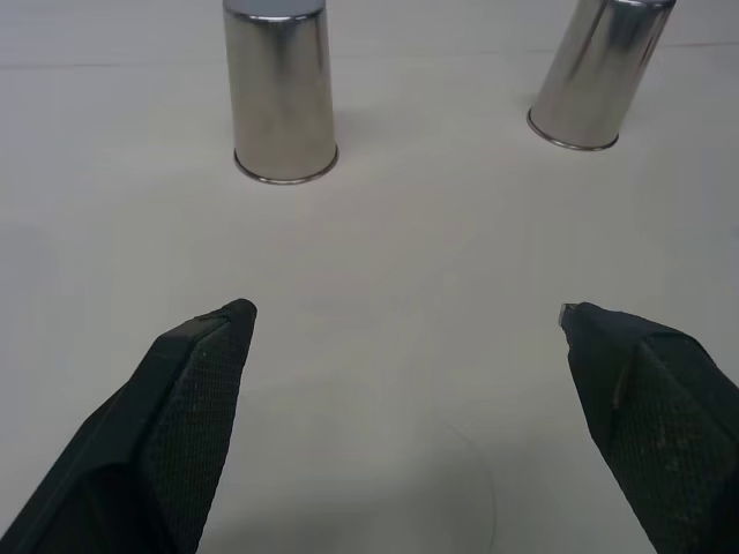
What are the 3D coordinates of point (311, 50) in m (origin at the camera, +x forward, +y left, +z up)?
(0.201, 0.026, 0.102)

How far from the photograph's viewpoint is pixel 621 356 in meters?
0.07

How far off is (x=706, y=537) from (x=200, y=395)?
74 mm

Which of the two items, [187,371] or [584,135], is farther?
[584,135]

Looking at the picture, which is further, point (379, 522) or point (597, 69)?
point (597, 69)

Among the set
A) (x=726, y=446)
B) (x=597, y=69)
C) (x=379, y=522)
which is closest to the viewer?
(x=726, y=446)

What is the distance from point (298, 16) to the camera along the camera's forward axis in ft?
0.62

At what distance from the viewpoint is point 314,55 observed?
204mm

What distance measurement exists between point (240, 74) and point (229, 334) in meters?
0.16

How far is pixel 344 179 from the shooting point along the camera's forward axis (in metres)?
0.24

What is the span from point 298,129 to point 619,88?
182mm

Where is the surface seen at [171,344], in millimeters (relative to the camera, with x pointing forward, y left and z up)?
(74, 32, -11)

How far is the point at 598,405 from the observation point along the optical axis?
0.274ft

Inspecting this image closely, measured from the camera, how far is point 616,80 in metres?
0.25

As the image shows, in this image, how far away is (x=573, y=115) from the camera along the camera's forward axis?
268 millimetres

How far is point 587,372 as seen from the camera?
8.7 cm

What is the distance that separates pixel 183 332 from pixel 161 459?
2.3 centimetres

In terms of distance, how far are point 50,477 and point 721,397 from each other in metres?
0.09

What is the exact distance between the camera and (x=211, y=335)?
0.08 meters

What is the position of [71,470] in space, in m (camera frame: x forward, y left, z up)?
(0.056, 0.037, -0.024)

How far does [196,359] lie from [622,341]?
2.73 inches

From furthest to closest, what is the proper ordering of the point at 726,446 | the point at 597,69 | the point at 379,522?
the point at 597,69 → the point at 379,522 → the point at 726,446

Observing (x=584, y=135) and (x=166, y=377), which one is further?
(x=584, y=135)
